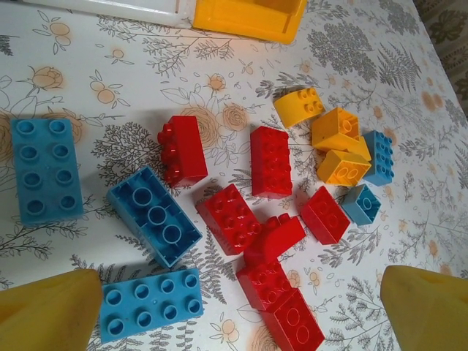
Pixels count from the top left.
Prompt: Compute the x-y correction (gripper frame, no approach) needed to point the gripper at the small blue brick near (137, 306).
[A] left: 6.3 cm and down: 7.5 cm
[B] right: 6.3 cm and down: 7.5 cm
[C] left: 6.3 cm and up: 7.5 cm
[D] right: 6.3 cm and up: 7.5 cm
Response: A

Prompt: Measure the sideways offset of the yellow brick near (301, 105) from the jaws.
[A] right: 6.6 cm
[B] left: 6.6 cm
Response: A

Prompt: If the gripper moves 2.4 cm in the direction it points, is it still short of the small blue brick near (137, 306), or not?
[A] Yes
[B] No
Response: A

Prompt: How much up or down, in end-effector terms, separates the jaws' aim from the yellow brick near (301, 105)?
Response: Up: 0.7 cm

